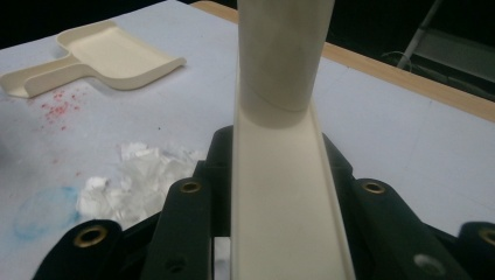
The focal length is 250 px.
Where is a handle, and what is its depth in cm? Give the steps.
Location: (32, 81)
Endpoints: (41, 64), (48, 89)
Size in the image = √((48 − 41)² + (89 − 64)²) = 26 px
Physical size ≈ 3.0 cm
Distance from the camera = focal length × physical size / size in the image = 250 × 3.0 / 26 = 28.8 cm
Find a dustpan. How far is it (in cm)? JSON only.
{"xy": [109, 55], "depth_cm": 35.7}
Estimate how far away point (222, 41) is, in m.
0.41
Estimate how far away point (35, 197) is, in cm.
20.4
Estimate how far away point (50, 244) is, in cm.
18.0
